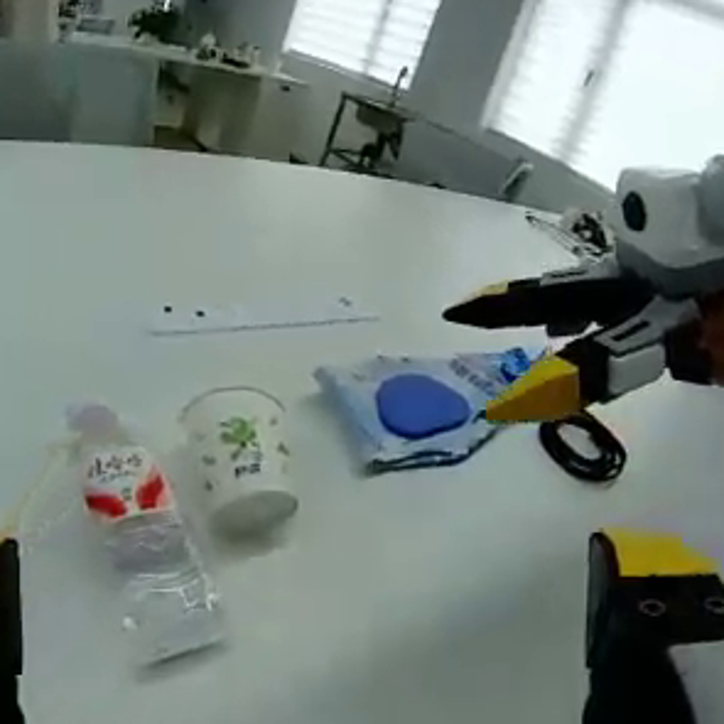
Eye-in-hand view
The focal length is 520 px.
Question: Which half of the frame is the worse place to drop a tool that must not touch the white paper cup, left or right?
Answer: Left

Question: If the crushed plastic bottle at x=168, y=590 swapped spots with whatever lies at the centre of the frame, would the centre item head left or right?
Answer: Left

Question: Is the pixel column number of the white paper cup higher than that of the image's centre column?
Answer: No

